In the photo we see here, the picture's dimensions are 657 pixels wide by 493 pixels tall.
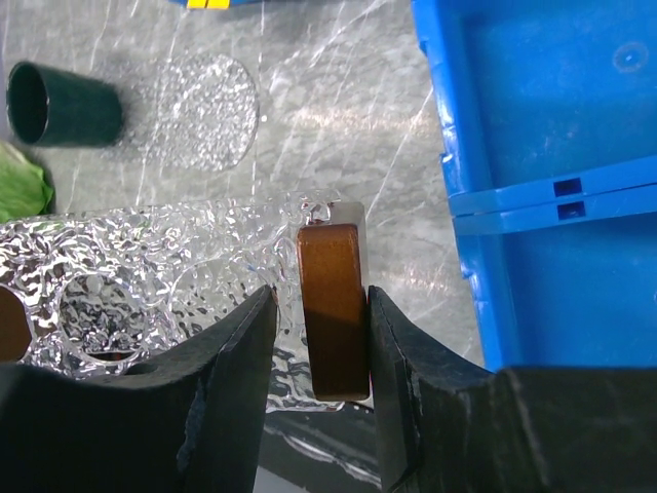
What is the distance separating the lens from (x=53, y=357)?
0.167 meters

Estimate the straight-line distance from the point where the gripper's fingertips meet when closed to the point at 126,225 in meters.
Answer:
0.080

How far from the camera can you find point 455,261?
31.9 cm

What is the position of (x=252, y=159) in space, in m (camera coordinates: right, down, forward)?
(-0.084, -0.085, 0.404)

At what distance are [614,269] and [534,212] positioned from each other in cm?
12.6

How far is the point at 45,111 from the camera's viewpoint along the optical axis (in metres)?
0.481

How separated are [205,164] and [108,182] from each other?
0.180 metres

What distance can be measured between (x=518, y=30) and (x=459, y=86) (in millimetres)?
67

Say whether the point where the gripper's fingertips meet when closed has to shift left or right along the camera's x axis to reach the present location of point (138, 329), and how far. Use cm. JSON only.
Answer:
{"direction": "left", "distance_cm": 7.4}

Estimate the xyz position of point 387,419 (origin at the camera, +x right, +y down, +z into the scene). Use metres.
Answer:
(0.011, 0.037, 0.085)

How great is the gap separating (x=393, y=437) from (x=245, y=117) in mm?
376

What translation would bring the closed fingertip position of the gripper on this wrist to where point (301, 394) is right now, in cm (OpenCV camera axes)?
(-0.8, 3.8, 0.3)

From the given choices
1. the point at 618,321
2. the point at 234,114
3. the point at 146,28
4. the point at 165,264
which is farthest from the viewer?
the point at 146,28

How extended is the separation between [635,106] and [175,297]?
0.287 m

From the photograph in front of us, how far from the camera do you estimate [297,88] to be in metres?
0.368

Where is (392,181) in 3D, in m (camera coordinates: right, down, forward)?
(0.047, -0.052, 0.336)

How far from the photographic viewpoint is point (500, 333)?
0.259m

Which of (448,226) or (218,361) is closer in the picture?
(218,361)

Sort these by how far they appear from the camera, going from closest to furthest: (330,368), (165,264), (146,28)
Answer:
1. (330,368)
2. (165,264)
3. (146,28)

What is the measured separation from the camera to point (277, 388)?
15.4 centimetres

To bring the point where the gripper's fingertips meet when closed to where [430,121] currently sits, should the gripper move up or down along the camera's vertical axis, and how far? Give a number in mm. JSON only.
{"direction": "up", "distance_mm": 114}

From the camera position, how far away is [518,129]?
0.926 feet

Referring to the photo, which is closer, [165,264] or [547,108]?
[165,264]

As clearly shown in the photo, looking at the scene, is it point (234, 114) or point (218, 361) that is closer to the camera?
point (218, 361)

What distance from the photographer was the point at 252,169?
406mm

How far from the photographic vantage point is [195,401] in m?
0.062

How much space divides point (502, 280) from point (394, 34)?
20.8cm
